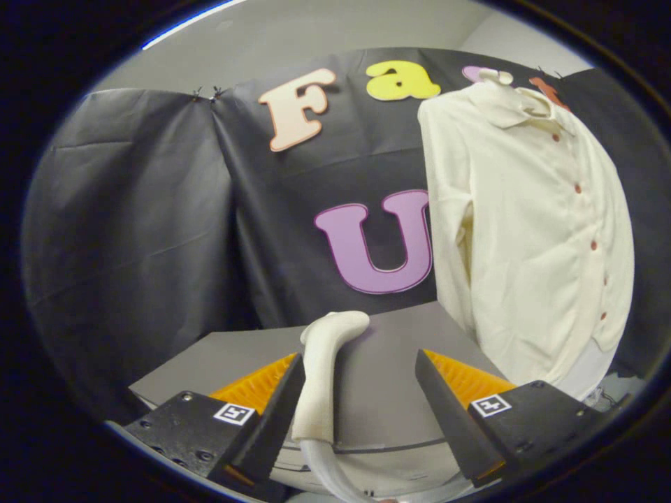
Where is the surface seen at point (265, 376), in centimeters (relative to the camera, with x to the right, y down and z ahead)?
(-4.2, 8.1, 10.8)

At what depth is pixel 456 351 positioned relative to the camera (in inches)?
8.44

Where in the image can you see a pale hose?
(328, 468)

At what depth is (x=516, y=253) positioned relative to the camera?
0.681 ft

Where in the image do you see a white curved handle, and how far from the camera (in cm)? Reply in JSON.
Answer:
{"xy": [328, 370], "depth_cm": 19.8}

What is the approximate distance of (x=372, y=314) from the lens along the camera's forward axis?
2.208 ft

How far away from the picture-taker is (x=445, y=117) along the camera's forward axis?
247 millimetres

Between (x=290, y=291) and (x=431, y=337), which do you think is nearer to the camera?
(x=431, y=337)

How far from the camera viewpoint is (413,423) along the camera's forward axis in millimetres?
128

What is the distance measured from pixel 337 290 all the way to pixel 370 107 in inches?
25.34

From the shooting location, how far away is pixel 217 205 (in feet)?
1.956

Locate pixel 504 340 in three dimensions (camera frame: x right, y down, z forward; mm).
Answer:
(213, 130, 211)

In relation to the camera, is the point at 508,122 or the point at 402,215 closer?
the point at 508,122

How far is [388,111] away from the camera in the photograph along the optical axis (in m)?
0.538

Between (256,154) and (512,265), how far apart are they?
2.355ft

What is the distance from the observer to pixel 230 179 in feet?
2.060

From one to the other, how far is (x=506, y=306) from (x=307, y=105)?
75.6cm

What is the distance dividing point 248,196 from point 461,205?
58.6 cm

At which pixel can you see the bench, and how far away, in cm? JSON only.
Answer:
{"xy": [391, 349], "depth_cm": 26.1}

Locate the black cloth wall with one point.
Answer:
(139, 230)

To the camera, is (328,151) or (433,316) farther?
(328,151)

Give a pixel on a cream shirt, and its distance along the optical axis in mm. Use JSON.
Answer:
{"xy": [523, 230], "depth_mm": 204}
